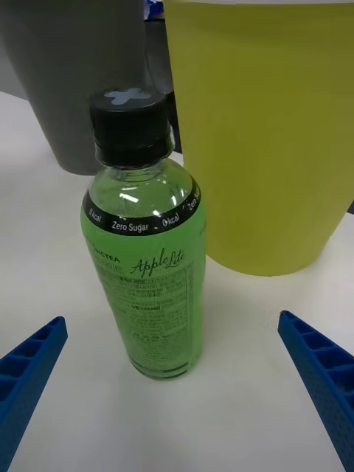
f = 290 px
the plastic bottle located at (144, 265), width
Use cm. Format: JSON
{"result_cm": 5.7}
